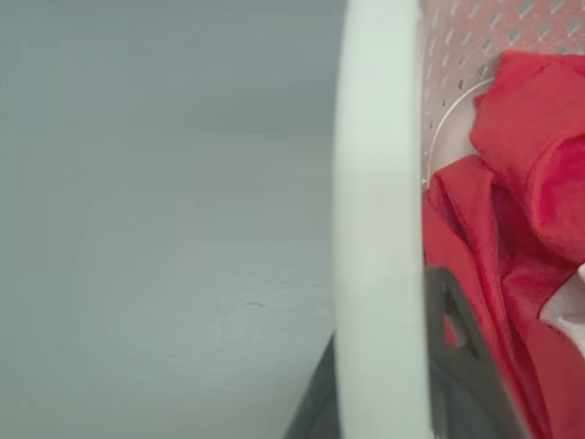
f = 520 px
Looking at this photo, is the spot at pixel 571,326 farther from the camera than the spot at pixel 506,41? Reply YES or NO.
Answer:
NO
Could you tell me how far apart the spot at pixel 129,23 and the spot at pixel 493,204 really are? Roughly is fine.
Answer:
0.21 m
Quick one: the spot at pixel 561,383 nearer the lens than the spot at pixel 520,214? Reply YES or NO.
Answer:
YES
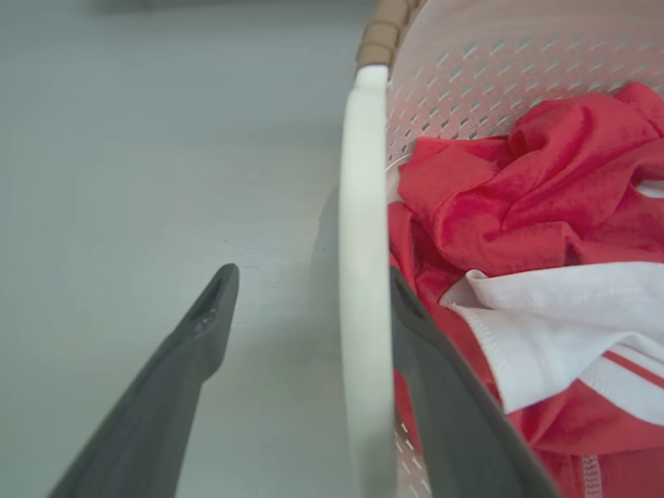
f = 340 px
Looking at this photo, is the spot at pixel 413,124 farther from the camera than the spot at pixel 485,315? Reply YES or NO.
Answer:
YES
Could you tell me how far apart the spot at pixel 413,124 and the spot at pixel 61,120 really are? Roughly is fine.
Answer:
0.26 m
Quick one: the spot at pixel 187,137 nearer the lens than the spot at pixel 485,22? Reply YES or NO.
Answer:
NO
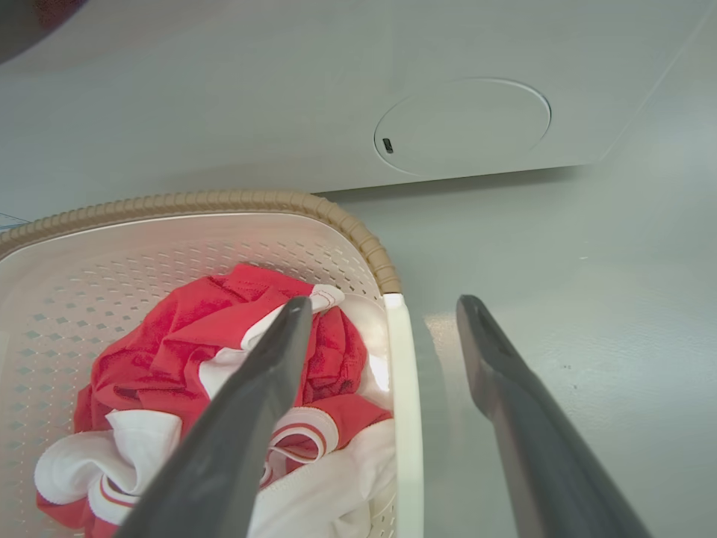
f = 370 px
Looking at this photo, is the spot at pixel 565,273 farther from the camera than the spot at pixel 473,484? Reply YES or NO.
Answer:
YES
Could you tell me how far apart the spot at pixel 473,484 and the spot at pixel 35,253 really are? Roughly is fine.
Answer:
0.32 m
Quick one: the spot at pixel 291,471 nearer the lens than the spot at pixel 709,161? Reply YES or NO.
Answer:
YES
